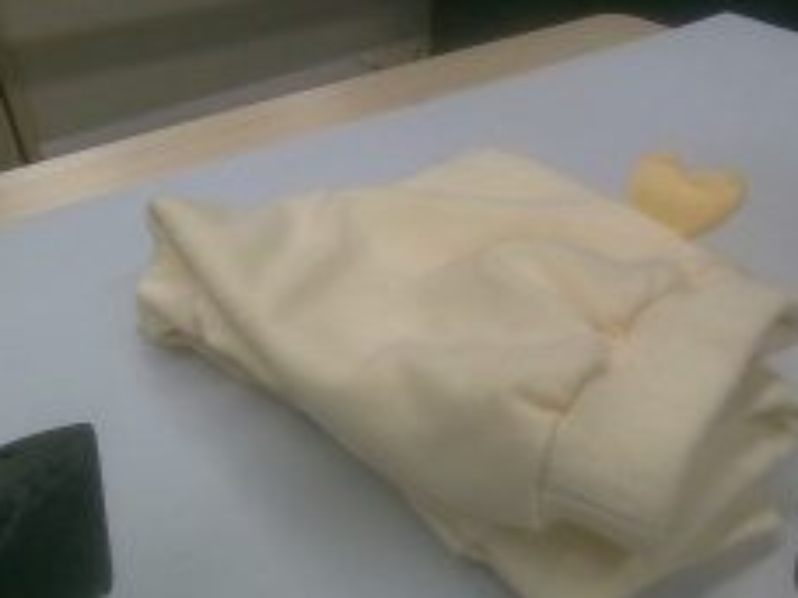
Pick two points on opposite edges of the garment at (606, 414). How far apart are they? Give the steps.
Actual size ≈ 19.4 cm
Opposite edges: (310, 196), (771, 537)
Size in pixels = sqrt((771 - 310)^2 + (537 - 196)^2) = 573 px
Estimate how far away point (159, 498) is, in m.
0.223
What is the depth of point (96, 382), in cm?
26.0
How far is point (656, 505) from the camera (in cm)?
15.7
